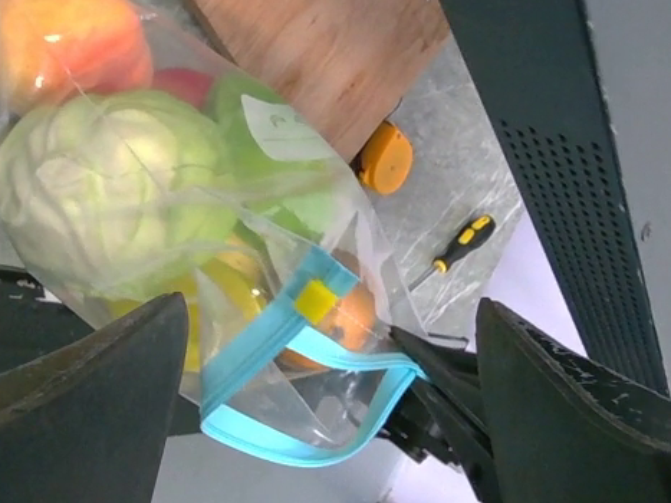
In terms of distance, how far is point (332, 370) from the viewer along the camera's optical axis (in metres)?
0.297

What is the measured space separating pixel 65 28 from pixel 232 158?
0.300ft

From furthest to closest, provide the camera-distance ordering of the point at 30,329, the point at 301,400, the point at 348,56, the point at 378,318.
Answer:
the point at 348,56 → the point at 30,329 → the point at 378,318 → the point at 301,400

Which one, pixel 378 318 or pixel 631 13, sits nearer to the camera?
pixel 631 13

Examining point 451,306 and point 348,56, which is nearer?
point 348,56

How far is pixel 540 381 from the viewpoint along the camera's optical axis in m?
0.095

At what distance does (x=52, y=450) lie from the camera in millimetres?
85

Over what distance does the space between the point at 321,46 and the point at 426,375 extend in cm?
25.2

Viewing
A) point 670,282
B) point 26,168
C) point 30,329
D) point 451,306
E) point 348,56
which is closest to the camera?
point 670,282

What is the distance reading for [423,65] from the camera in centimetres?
54.2

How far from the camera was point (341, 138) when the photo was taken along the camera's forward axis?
50.4 cm

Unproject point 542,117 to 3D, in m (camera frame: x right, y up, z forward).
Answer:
(0.057, 0.037, 0.166)

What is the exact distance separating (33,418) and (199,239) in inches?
6.27

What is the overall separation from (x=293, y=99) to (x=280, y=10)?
6.5 cm

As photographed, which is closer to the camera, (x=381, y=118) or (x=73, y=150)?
(x=73, y=150)

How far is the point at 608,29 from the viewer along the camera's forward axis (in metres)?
0.133

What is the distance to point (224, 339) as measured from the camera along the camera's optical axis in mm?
226

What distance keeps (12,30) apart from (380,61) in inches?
11.80

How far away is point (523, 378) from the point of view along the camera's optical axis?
10.5 cm

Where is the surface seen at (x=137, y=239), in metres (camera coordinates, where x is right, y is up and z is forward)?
(-0.074, 0.005, 0.236)

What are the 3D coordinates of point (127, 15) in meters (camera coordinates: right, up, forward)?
(-0.094, 0.106, 0.278)

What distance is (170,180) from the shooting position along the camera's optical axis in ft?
0.779

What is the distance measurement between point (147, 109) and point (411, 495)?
851mm
